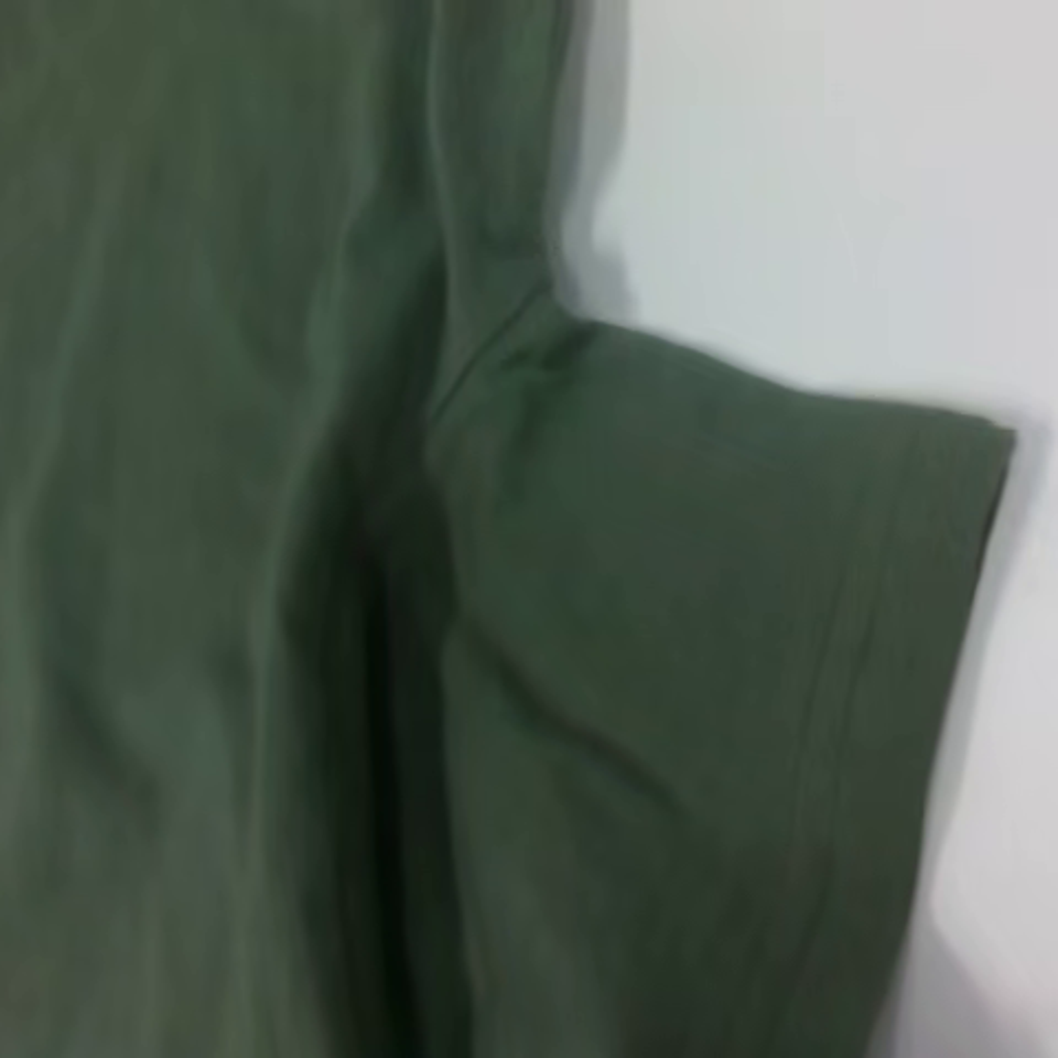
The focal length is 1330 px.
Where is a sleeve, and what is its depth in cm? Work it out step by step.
Position in the image: (713, 567)
Opposite edges: (442, 658), (928, 765)
Size in the image = √((928 - 442)² + (765 - 658)²) = 498 px
Actual size ≈ 8.9 cm
Depth = focal length · actual size / size in the image = 1330 · 8.9 / 498 = 23.8 cm
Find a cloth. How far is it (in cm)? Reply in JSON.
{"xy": [217, 629], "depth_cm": 29.4}
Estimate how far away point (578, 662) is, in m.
0.25
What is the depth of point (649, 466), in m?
0.25
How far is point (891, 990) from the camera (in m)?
0.20
